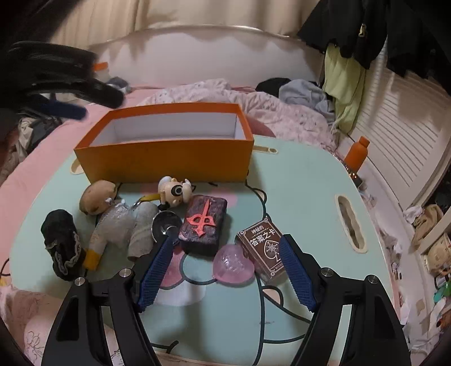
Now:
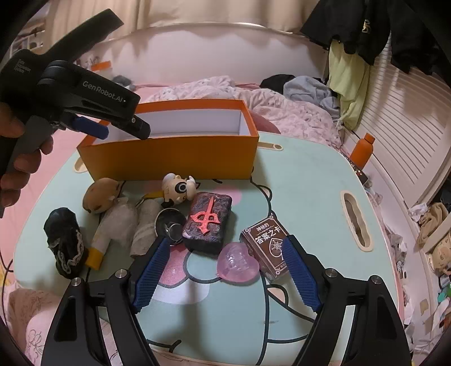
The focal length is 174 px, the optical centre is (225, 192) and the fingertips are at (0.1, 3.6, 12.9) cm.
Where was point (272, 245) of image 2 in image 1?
[266, 247]
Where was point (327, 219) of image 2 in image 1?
[321, 221]
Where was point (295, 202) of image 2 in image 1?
[290, 205]
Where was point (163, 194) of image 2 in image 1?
[159, 197]
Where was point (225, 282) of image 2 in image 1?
[221, 283]
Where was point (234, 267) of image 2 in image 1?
[229, 269]
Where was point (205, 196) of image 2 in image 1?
[201, 199]
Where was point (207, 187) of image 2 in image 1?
[202, 190]
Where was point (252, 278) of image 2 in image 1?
[248, 280]
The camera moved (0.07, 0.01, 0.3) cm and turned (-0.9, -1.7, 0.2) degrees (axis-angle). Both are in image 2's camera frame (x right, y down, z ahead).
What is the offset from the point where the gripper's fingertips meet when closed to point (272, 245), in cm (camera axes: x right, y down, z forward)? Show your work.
In image 1: (266, 247)
Lens distortion: small
With the camera's turn undone = (266, 247) rotated by (0.9, 1.7, -0.2) degrees = (271, 244)
Shift in x = 271 − 272 = -1 px, too small to triangulate
Estimated depth ≈ 14.9 cm
Right of the camera ≈ 4.2 cm
Down from the camera ≈ 4.8 cm
From the fingertips = (right, down, depth) − fingertips = (4.2, 4.8, 14.9) − (0.1, 3.6, 12.9) = (4.1, 1.2, 2.0) cm
Would the fingertips close on that exact spot? no
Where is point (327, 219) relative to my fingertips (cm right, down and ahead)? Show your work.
In image 1: (321, 221)
Lens distortion: too large to triangulate
Estimated depth ≈ 19.4 cm
Right of the camera ≈ 13.0 cm
Down from the camera ≈ 3.5 cm
From the fingertips = (right, down, depth) − fingertips = (13.0, 3.5, 19.4) − (0.1, 3.6, 12.9) = (12.9, -0.1, 6.5) cm
Would the fingertips close on that exact spot? no
